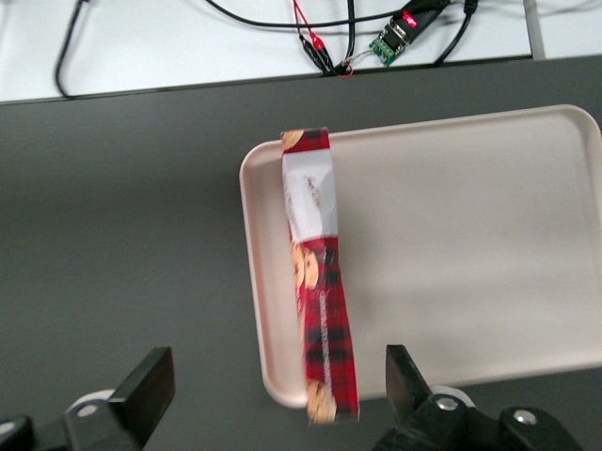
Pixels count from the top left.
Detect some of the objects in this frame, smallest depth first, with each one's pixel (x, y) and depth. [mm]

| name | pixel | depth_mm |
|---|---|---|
| red plaid snack packet | [307, 161] | 269 |
| beige plastic tray | [471, 245] | 361 |
| green circuit board | [387, 55] | 402 |

